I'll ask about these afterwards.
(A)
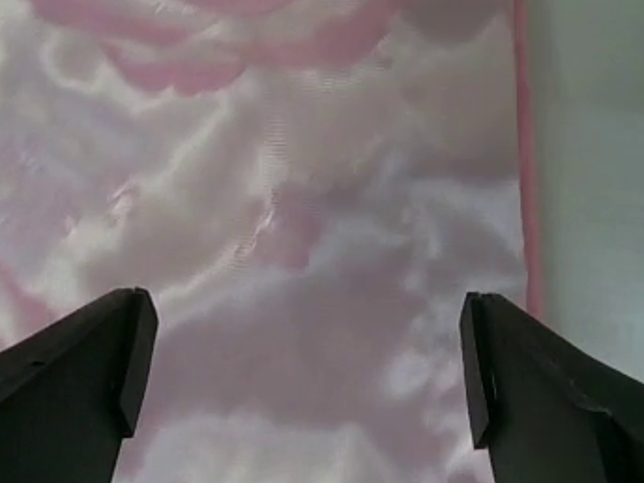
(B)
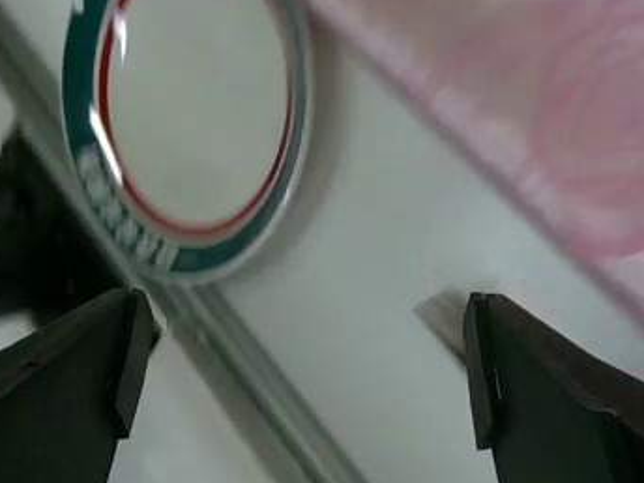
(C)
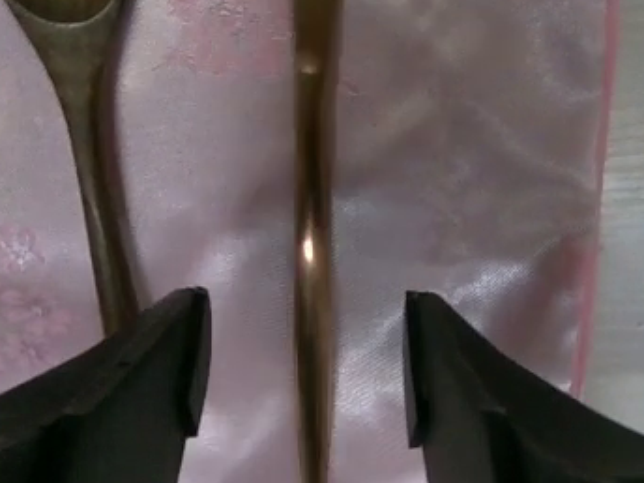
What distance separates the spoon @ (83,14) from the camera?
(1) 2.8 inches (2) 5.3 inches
2
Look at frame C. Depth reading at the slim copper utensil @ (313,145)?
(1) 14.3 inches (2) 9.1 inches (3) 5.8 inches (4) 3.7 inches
3
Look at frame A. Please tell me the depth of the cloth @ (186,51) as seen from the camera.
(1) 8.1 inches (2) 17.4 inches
1
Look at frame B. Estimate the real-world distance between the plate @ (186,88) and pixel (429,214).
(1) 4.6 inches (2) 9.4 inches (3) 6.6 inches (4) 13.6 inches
3
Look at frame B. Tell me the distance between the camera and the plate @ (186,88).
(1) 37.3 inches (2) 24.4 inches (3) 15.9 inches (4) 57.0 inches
3
